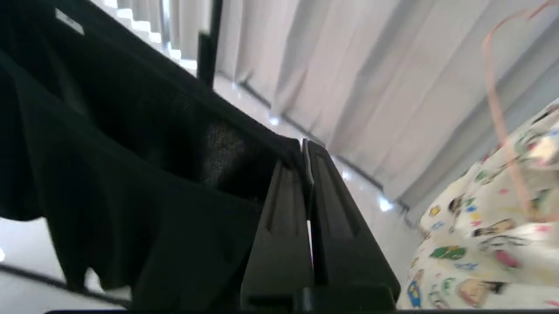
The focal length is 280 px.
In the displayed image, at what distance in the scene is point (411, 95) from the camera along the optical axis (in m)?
1.190

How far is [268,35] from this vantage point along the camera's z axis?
1.489 metres

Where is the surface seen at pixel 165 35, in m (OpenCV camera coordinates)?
(-0.740, -0.803, 1.885)

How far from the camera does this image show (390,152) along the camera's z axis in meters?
1.373

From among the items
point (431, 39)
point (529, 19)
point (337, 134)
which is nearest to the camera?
point (529, 19)

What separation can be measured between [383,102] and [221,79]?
998mm

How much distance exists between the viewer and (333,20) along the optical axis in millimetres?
1230

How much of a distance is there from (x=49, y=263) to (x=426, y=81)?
1485mm

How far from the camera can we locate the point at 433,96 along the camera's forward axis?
1.132 metres

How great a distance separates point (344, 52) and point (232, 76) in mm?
757

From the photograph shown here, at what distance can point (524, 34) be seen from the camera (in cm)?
85.0

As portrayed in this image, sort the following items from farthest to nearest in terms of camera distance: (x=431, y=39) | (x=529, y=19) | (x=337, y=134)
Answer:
(x=337, y=134), (x=431, y=39), (x=529, y=19)

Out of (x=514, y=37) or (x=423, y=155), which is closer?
(x=514, y=37)

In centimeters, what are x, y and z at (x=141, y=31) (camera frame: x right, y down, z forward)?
(-91.5, -83.7, 190.5)

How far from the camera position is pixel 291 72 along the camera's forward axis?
150.4 centimetres

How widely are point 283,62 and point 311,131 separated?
40.8cm

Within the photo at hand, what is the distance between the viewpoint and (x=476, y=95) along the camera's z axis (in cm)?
101.6

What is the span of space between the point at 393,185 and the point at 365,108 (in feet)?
1.315

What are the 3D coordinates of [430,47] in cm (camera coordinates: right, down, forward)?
(58.1, -40.5, 105.2)

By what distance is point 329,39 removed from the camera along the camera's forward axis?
1289mm

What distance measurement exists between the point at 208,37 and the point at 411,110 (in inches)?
37.46

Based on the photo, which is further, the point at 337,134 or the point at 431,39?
the point at 337,134

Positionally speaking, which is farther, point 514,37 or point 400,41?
point 400,41
